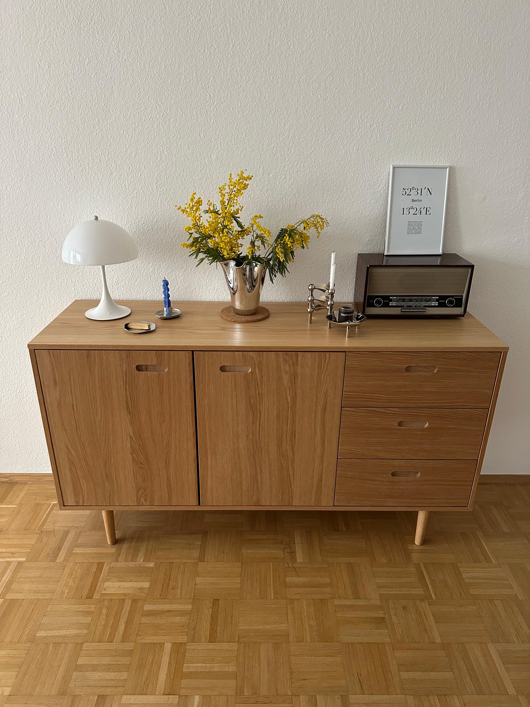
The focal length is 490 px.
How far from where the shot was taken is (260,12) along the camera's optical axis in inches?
62.3

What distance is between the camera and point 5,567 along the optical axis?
181 centimetres

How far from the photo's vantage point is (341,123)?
1710mm

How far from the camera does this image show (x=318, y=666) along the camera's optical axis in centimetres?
149

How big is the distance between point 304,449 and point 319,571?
1.59 feet

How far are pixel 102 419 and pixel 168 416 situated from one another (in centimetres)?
23

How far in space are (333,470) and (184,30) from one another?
5.15ft

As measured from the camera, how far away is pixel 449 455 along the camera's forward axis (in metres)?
1.72

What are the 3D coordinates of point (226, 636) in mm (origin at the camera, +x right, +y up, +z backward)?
(-124, -913, -1574)

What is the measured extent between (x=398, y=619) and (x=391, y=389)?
0.78m

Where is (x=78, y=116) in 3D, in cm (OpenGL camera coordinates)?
(-65, 82, -170)

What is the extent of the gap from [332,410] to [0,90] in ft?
5.15

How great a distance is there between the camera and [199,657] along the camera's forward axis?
4.96ft

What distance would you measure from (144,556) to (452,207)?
69.4 inches

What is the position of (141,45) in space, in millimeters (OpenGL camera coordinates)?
(-411, 1020, -1620)

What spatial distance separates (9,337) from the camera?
6.59 ft

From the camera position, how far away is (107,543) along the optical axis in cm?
193

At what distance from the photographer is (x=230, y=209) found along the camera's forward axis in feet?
5.38

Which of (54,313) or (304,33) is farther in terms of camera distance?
(54,313)

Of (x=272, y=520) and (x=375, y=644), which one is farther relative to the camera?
(x=272, y=520)
